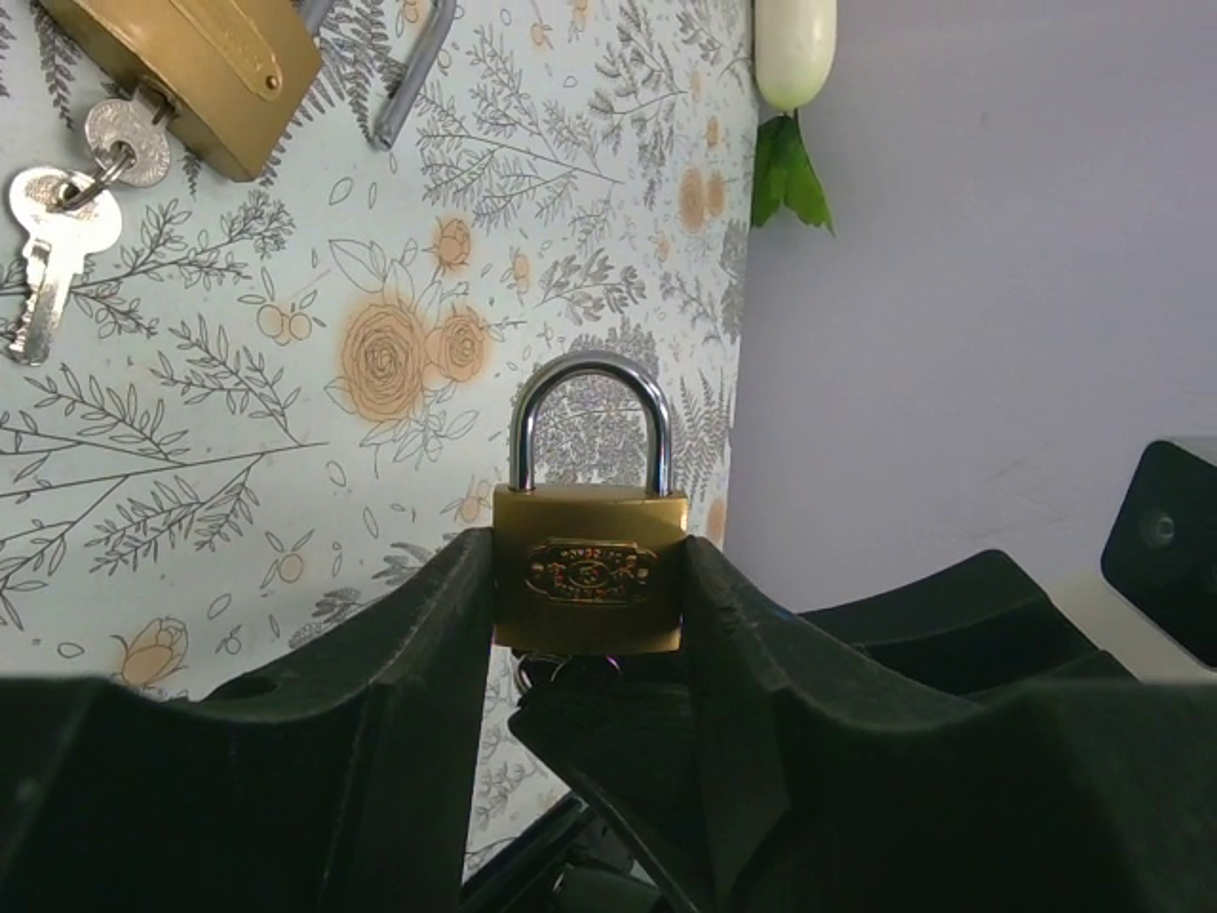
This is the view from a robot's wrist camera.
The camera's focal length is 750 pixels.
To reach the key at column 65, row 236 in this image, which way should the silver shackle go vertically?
Up
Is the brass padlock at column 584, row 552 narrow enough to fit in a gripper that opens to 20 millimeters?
No
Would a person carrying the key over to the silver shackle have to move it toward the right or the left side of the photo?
Right
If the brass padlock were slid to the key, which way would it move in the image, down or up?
Up
